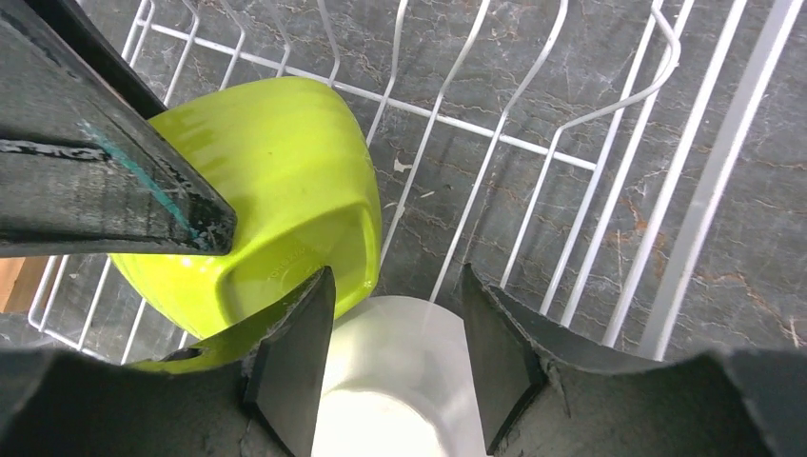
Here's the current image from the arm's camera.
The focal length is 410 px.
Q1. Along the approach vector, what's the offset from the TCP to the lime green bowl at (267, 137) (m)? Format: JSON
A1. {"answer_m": 0.021}

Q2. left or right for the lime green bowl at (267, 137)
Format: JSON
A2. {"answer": "left"}

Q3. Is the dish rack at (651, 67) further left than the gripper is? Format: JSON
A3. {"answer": false}

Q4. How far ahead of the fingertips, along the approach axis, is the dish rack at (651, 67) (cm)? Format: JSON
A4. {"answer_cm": 12.2}

